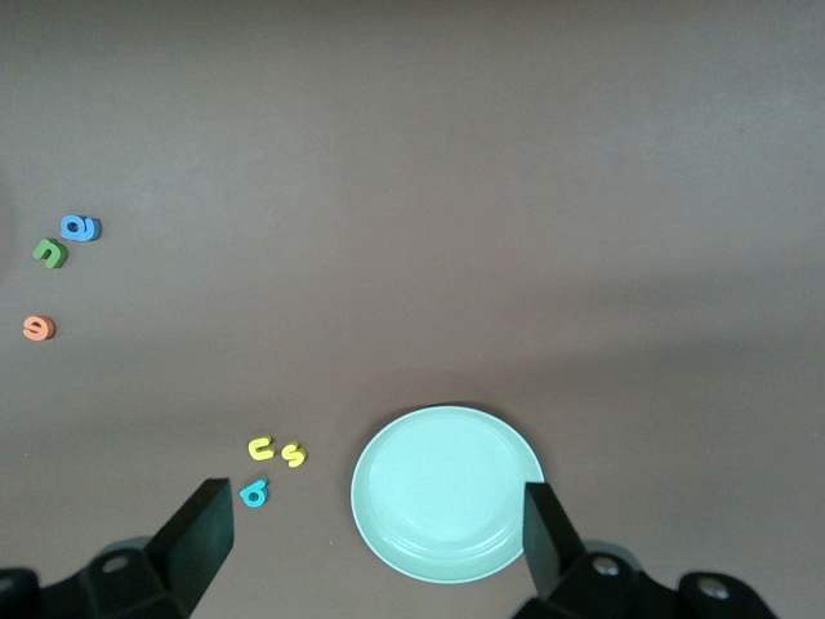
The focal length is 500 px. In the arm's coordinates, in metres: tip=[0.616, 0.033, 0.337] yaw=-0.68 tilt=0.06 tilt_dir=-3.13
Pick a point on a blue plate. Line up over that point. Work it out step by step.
Blue plate: pixel (440, 477)
Spot straight below the gripper: (415, 319)
Gap right in the image ≈ 0.023 m
Gap up in the image ≈ -0.169 m
Image right, in the arm's axes = (cos(yaw), sin(yaw)) = (cos(-0.68), sin(-0.68)) = (0.778, -0.629)
Image up, in the arm's axes = (-sin(yaw), cos(yaw)) = (0.629, 0.778)
Move = gap right × image right + gap up × image up = 0.023 × (0.778, -0.629) + (-0.169) × (0.629, 0.778) = (-0.088, -0.146) m
New position = tip + move = (0.616, 0.033) + (-0.088, -0.146) = (0.528, -0.113) m
Length of the move = √((-0.088)² + (-0.146)²) = 0.170 m
Lined up before moving (within 0.02 m)? 0.170 ≥ 0.02, so no
